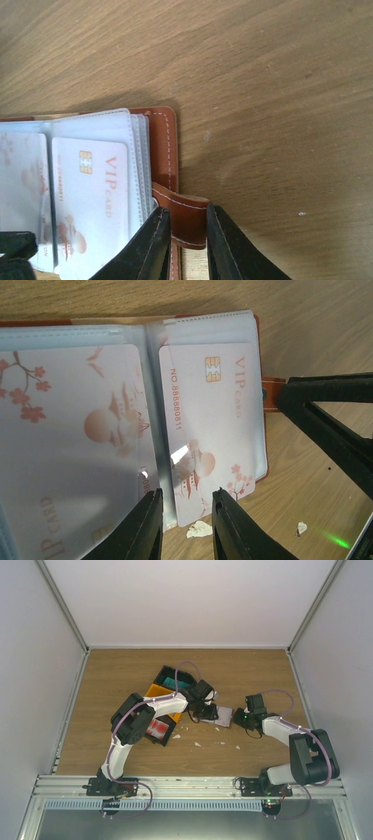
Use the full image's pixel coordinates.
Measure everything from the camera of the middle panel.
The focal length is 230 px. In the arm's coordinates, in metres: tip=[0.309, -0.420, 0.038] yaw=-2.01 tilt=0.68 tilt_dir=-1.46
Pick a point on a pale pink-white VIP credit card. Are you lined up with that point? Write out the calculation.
Pale pink-white VIP credit card: at (215, 425)
Going straight down, the gripper lands at: (173, 495)
Offset right in the image ≈ 0.024 m
Offset up in the image ≈ 0.031 m
Image right, in the arm's axes = (cos(yaw), sin(yaw)) = (cos(-2.01), sin(-2.01)) = (-0.425, -0.905)
Image up, in the arm's axes = (-sin(yaw), cos(yaw)) = (0.905, -0.425)
Move = offset right · image right + offset up · image up = 0.024 · (-0.425, -0.905) + 0.031 · (0.905, -0.425) = (0.018, -0.035) m
New position = tip + move = (0.309, -0.420) + (0.018, -0.035) = (0.327, -0.455) m
Distance to move = √(0.018² + (-0.035)²) = 0.039 m
Lined up (within 0.02 m)? 0.039 ≥ 0.02, so no
